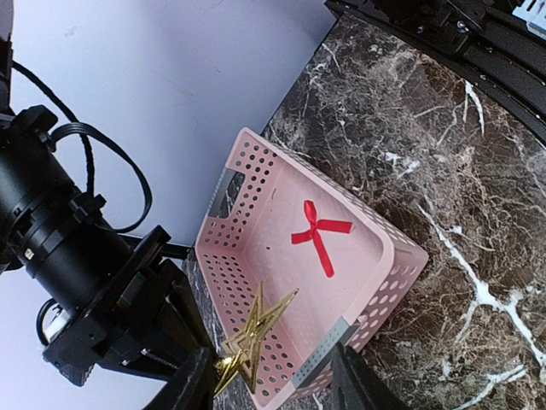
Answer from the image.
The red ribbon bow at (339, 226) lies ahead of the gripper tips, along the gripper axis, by 217 mm.
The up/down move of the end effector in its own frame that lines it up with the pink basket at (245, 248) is 171 mm down.
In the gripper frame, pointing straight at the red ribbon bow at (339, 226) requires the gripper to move down.
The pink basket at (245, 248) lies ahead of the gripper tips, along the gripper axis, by 348 mm.
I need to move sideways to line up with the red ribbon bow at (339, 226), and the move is 78 mm right.
